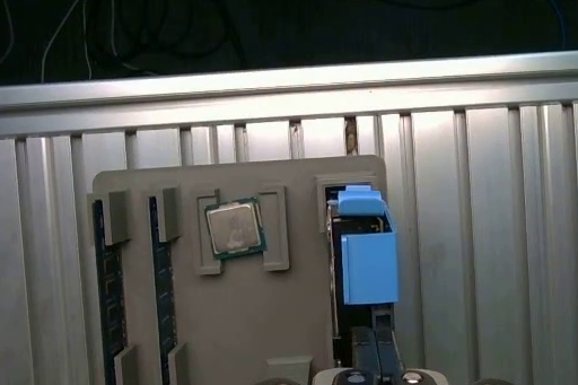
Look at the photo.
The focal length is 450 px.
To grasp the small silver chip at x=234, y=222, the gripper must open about 3.5 cm.
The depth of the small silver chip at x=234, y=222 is 30.4 cm.
